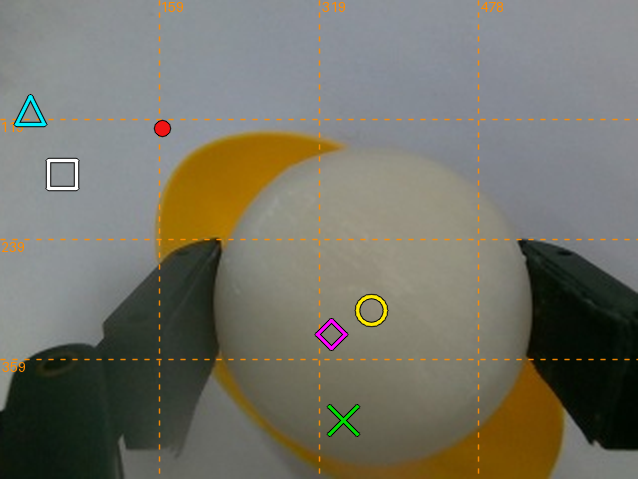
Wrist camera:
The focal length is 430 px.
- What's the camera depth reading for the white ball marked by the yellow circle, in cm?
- Roughly 7.0 cm from the viewpoint.
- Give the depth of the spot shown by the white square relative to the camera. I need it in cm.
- Approximately 21.5 cm.
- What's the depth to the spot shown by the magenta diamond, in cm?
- It's about 7.0 cm away.
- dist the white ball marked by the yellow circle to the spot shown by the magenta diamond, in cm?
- I'd say 0.8 cm.
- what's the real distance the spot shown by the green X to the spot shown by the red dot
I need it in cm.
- Around 18.7 cm, point to point.
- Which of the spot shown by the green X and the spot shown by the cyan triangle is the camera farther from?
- The spot shown by the cyan triangle, by depth.
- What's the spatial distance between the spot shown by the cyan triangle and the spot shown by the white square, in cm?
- I'd say 4.9 cm.
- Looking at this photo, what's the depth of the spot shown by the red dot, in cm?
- About 21.6 cm from the camera.
